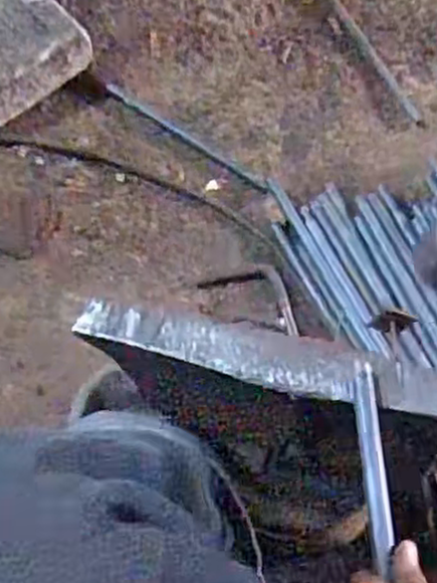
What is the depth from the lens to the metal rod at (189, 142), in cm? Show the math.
Edges: (104, 84), (268, 191)
Actual size across the line of sight ≈ 29.2 cm
Apparent size = sqrt((268 - 104)^2 + (191 - 84)^2) = 196 px
Focal length ≈ 740 px
Depth = focal length * actual size / apparent size = 740 * 29.2 / 196 = 110.2 cm
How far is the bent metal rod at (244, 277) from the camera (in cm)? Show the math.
Edges: (196, 287), (287, 287)
Actual size across the line of sight ≈ 12.2 cm
Apparent size = 287 - 196 = 91 px
Depth = focal length * actual size / apparent size = 740 * 12.2 / 91 = 99.2 cm
